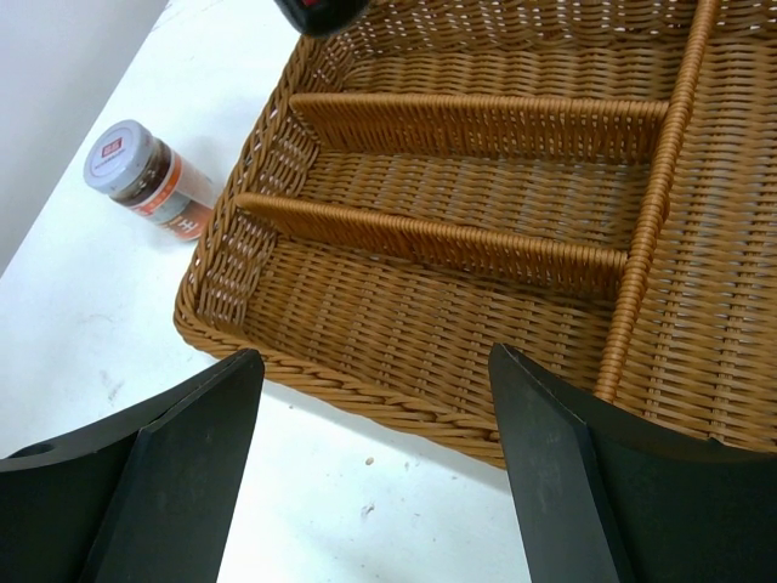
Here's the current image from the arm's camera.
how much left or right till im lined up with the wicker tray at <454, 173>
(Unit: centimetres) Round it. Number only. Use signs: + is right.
5
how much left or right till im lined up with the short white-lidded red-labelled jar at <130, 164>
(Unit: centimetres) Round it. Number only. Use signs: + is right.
-19
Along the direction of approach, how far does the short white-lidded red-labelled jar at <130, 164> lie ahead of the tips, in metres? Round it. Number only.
0.22
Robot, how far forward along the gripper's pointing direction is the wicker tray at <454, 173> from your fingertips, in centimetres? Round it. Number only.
20
